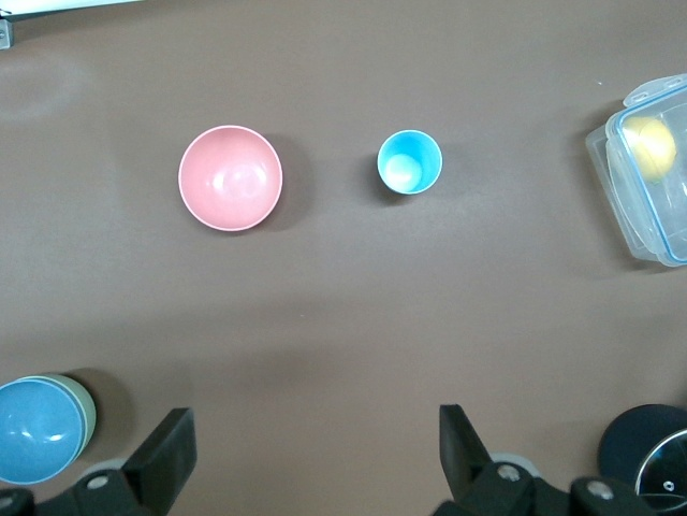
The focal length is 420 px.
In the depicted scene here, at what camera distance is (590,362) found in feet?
1.886

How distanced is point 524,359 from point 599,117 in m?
0.346

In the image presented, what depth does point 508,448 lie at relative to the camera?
1.916 feet

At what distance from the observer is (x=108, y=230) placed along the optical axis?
1.933ft

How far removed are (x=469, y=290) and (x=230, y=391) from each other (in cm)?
36.8

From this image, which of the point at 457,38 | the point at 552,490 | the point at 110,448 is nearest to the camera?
the point at 552,490

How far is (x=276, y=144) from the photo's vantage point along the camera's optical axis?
22.66 inches

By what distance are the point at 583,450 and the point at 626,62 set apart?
1.763 feet

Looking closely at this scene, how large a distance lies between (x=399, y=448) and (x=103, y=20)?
732 mm

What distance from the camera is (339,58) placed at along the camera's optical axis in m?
0.567

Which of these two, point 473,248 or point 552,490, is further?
point 473,248

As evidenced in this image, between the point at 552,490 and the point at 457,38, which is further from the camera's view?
the point at 457,38

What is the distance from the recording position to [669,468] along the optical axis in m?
0.488

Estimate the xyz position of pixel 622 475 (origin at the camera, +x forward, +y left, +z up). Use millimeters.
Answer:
(523, -350, -274)

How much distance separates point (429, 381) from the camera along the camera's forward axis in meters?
0.583

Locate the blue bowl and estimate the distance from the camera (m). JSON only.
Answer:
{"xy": [38, 432], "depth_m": 0.570}

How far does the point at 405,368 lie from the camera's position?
58.4 centimetres

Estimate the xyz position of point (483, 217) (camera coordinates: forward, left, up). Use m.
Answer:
(0.571, -0.189, 0.058)
